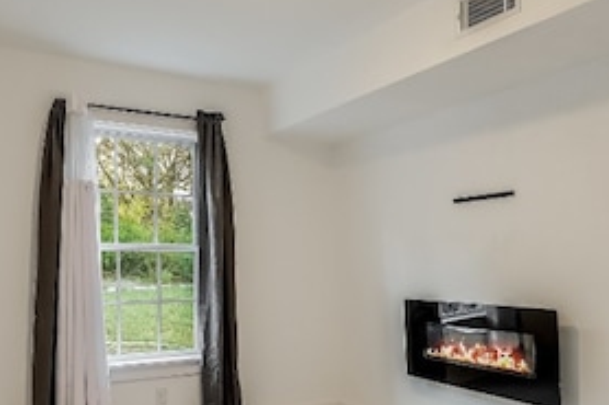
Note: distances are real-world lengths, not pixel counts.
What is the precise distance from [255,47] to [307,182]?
1.37 m

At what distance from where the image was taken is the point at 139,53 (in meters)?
3.90

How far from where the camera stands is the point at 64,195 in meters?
3.75

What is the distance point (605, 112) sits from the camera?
302 centimetres

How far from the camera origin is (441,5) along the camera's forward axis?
10.2 feet

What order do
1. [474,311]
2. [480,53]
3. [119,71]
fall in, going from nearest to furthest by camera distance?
1. [480,53]
2. [474,311]
3. [119,71]

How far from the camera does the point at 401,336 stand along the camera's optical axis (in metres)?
4.22

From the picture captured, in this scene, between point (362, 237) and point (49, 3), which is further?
point (362, 237)

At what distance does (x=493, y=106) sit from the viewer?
11.8ft

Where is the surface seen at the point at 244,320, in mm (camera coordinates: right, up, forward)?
(-460, -912, 4475)

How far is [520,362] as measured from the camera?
3.21m

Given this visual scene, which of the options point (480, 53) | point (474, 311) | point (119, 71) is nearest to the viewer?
point (480, 53)

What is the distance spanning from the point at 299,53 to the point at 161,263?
1.75m

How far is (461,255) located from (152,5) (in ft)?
7.55

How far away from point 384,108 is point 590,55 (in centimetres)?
125

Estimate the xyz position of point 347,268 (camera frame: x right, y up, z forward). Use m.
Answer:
(0.34, -0.55, 4.79)

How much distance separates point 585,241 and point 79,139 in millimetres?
3030

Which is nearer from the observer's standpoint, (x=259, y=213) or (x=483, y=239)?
(x=483, y=239)

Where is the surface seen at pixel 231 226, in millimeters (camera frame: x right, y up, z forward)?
(-534, -191, 4329)

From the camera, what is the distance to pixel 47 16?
10.9 feet

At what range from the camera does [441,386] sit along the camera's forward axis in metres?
3.83

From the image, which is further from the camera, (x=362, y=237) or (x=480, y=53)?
(x=362, y=237)

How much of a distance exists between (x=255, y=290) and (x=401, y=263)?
1135mm
